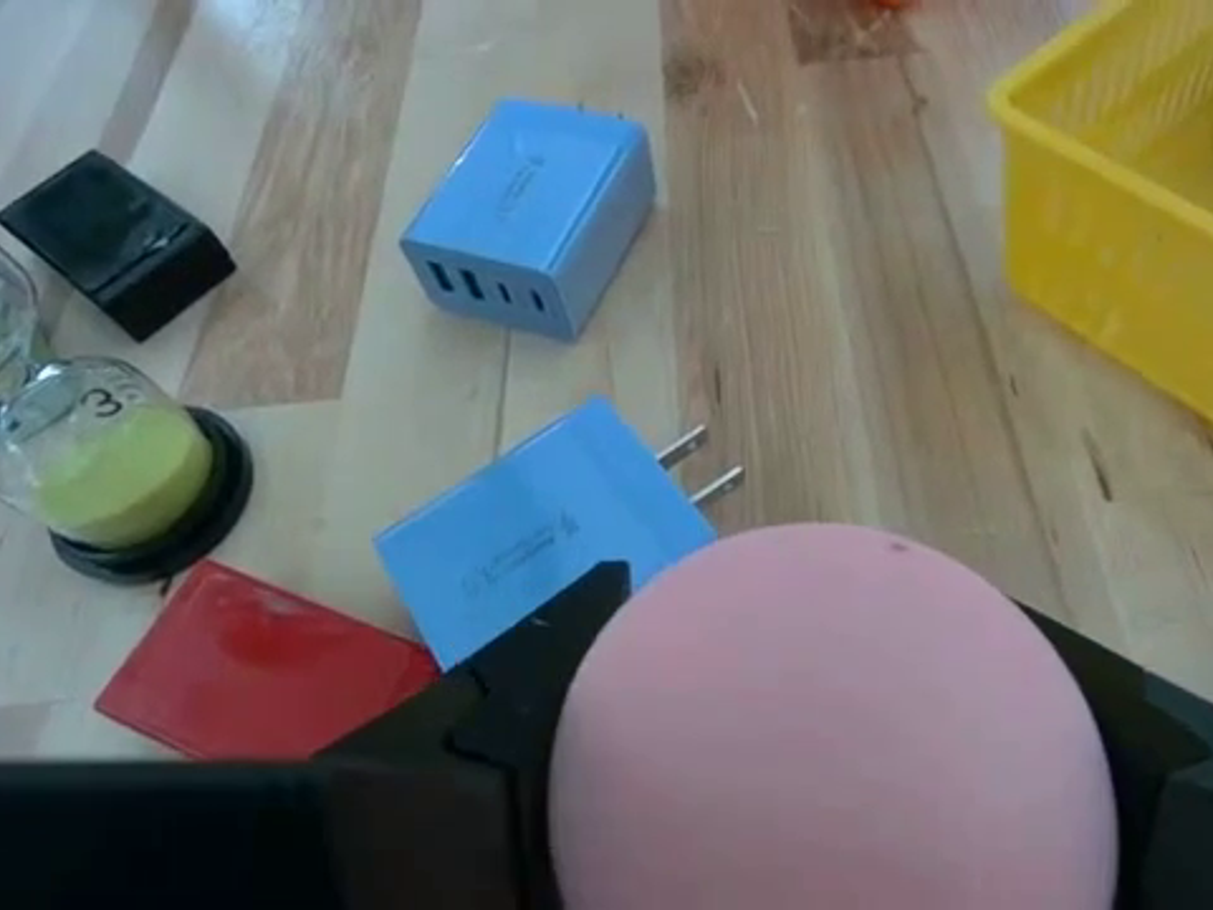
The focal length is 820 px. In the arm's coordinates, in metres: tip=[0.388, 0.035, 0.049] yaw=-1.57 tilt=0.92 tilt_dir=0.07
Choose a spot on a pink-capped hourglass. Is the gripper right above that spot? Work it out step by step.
Pink-capped hourglass: at (832, 696)
Where the gripper would land: (781, 718)
Gap right in the picture ≈ 0.004 m
Gap up in the picture ≈ -0.024 m (measured in the arm's xy plane; from this camera angle, the point appears above the landing spot)
Picture right, in the arm's axes = (cos(yaw), sin(yaw)) = (cos(-1.57), sin(-1.57)) = (0.001, -1.000)
Picture up, in the arm's axes = (-sin(yaw), cos(yaw)) = (1.000, 0.001)
Move = gap right · picture right + gap up · picture up = 0.004 · (0.001, -1.000) + (-0.024) · (1.000, 0.001) = (-0.024, -0.004) m
Goal = tip + move = (0.388, 0.035) + (-0.024, -0.004) = (0.364, 0.031) m
Distance to move = √((-0.024)² + (-0.004)²) = 0.024 m
Lined up (within 0.02 m)? 0.024 ≥ 0.02, so no
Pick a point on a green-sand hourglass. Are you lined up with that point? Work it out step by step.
Green-sand hourglass: at (107, 453)
Where the gripper would land: (781, 718)
Gap right in the picture ≈ -0.139 m
Gap up in the picture ≈ 0.049 m
Picture right, in the arm's axes = (cos(yaw), sin(yaw)) = (cos(-1.57), sin(-1.57)) = (0.001, -1.000)
Picture up, in the arm's axes = (-sin(yaw), cos(yaw)) = (1.000, 0.001)
Move = gap right · picture right + gap up · picture up = -0.139 · (0.001, -1.000) + 0.049 · (1.000, 0.001) = (0.049, 0.139) m
Goal = tip + move = (0.388, 0.035) + (0.049, 0.139) = (0.437, 0.174) m
Distance to move = √(0.049² + 0.139²) = 0.147 m
Lined up (within 0.02 m)? 0.147 ≥ 0.02, so no
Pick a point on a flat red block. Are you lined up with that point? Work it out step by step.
Flat red block: at (264, 661)
Where the gripper would land: (781, 718)
Gap right in the picture ≈ -0.100 m
Gap up in the picture ≈ 0.008 m
Picture right, in the arm's axes = (cos(yaw), sin(yaw)) = (cos(-1.57), sin(-1.57)) = (0.001, -1.000)
Picture up, in the arm's axes = (-sin(yaw), cos(yaw)) = (1.000, 0.001)
Move = gap right · picture right + gap up · picture up = -0.100 · (0.001, -1.000) + 0.008 · (1.000, 0.001) = (0.008, 0.100) m
Goal = tip + move = (0.388, 0.035) + (0.008, 0.100) = (0.396, 0.135) m
Distance to move = √(0.008² + 0.100²) = 0.100 m
Lined up (within 0.02 m)? 0.100 ≥ 0.02, so no
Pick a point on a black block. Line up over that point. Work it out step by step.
Black block: at (114, 238)
Where the gripper would land: (781, 718)
Gap right in the picture ≈ -0.177 m
Gap up in the picture ≈ 0.128 m
Picture right, in the arm's axes = (cos(yaw), sin(yaw)) = (cos(-1.57), sin(-1.57)) = (0.001, -1.000)
Picture up, in the arm's axes = (-sin(yaw), cos(yaw)) = (1.000, 0.001)
Move = gap right · picture right + gap up · picture up = -0.177 · (0.001, -1.000) + 0.128 · (1.000, 0.001) = (0.128, 0.177) m
Goal = tip + move = (0.388, 0.035) + (0.128, 0.177) = (0.516, 0.212) m
Distance to move = √(0.128² + 0.177²) = 0.218 m
Lined up before moving (within 0.02 m)? 0.218 ≥ 0.02, so no
